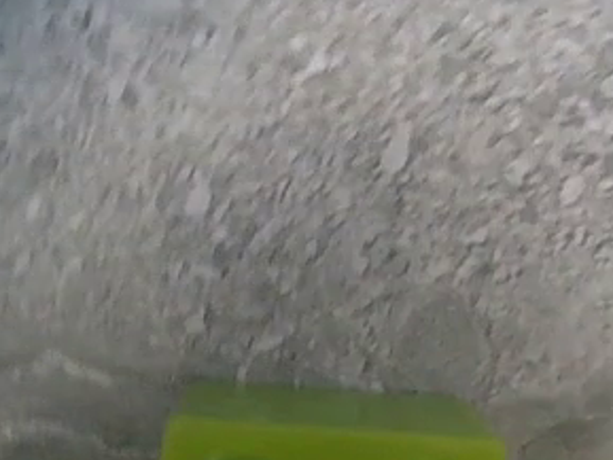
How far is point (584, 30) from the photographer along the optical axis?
0.094 m

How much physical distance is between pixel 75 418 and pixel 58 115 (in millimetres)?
34

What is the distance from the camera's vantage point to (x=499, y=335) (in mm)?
94

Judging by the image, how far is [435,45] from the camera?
0.307 ft

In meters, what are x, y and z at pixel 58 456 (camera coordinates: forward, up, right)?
(0.093, -0.026, -0.028)

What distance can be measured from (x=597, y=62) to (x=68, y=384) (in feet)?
0.229

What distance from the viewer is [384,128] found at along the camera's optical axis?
0.307 ft

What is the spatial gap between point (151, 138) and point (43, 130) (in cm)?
1.2

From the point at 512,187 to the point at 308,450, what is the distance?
0.128 feet

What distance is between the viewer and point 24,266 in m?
0.093

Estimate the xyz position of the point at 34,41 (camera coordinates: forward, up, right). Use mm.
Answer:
(93, 21, -30)

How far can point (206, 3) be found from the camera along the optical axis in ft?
0.305

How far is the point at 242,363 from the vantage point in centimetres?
9.4

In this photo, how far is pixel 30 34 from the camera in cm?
9.3

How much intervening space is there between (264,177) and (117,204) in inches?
0.65

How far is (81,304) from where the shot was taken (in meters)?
0.093

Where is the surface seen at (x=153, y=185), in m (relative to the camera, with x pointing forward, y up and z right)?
(0.093, 0.005, -0.017)
